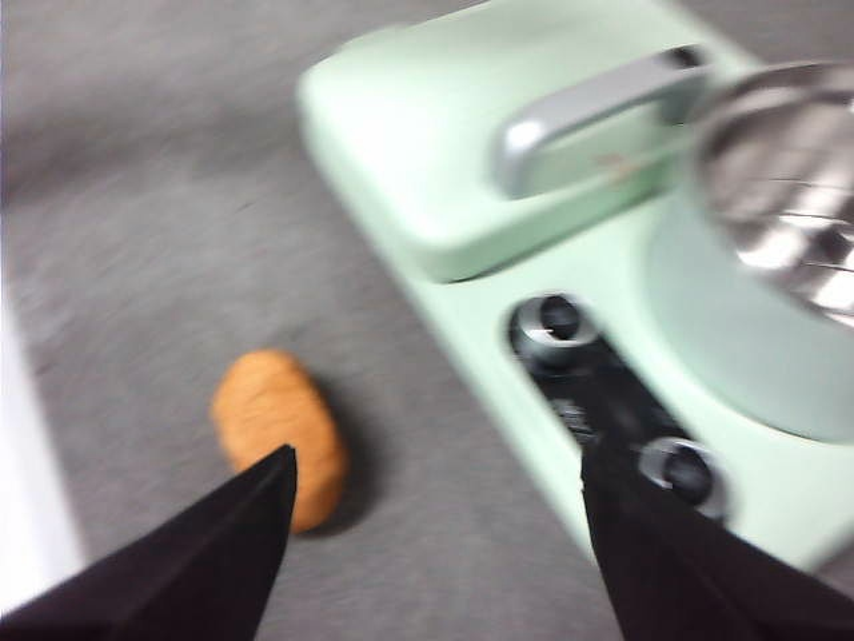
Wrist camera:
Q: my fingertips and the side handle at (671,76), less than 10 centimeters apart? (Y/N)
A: N.
